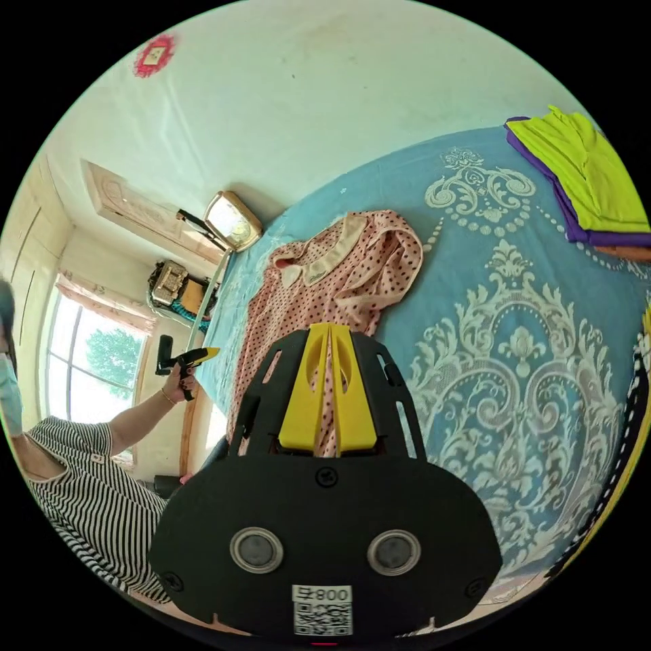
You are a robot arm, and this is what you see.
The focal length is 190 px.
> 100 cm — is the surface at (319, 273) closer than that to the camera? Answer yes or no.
yes
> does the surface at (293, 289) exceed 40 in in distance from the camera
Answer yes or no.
no
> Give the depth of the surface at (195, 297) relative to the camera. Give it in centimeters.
244.2 cm
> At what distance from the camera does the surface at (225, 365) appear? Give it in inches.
30.4 in
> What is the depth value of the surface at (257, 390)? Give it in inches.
3.0 in
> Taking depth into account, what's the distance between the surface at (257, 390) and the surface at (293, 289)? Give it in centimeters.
52.7 cm
